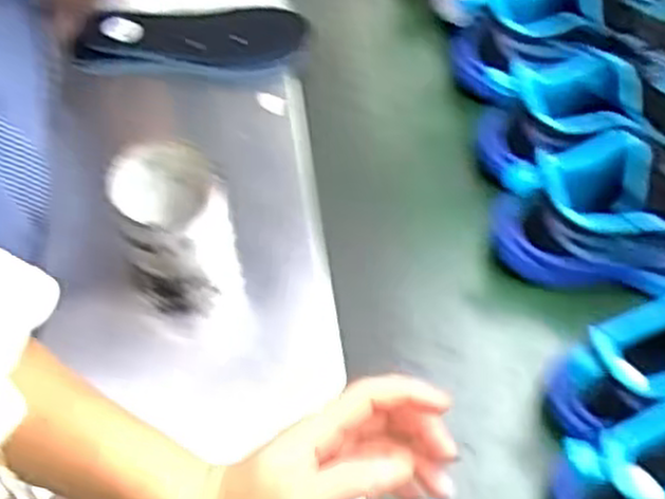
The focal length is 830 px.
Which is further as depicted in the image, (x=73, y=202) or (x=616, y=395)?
(x=73, y=202)

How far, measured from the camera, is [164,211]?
616mm

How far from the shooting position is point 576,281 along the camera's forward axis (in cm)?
69.5

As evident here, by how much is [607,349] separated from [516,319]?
0.163 m

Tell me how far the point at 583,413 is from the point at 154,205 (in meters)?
0.354

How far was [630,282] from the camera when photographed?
26.60 inches

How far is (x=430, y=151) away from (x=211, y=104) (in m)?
0.223

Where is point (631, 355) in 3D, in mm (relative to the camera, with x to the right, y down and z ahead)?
(223, 79, 620)

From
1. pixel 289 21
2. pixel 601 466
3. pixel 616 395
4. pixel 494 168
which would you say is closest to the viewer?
pixel 601 466

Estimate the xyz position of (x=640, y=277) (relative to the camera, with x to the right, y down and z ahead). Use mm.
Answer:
(248, 23, 670)

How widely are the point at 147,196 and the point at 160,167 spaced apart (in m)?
0.029

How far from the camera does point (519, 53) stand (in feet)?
2.530

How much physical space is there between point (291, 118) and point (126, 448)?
1.452ft

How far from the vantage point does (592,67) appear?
0.727 metres

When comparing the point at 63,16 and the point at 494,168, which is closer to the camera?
the point at 494,168

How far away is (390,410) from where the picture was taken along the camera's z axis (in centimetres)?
39.6

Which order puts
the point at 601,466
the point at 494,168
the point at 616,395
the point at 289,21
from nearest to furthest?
1. the point at 601,466
2. the point at 616,395
3. the point at 494,168
4. the point at 289,21

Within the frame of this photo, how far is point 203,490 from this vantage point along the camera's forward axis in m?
0.395

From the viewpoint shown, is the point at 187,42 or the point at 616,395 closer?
the point at 616,395

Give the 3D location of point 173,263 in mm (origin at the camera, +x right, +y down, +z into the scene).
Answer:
(-119, 11, 621)

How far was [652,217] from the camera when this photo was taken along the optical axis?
62.4 cm

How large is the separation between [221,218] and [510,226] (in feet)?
0.796

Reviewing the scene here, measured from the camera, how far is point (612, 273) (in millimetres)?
678
